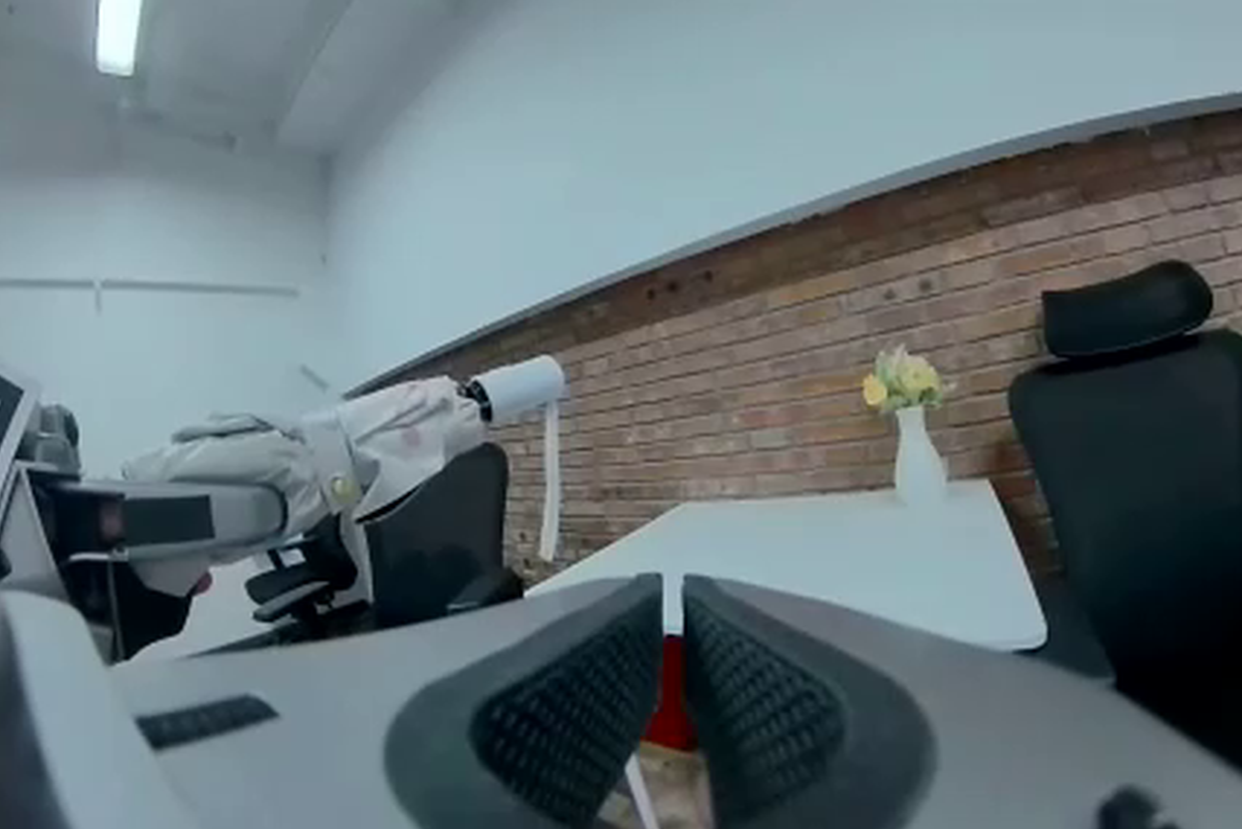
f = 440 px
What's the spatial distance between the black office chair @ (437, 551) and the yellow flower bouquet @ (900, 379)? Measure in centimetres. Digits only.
128.1
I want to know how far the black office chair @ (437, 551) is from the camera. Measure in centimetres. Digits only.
113.6
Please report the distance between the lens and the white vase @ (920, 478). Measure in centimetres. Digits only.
79.7
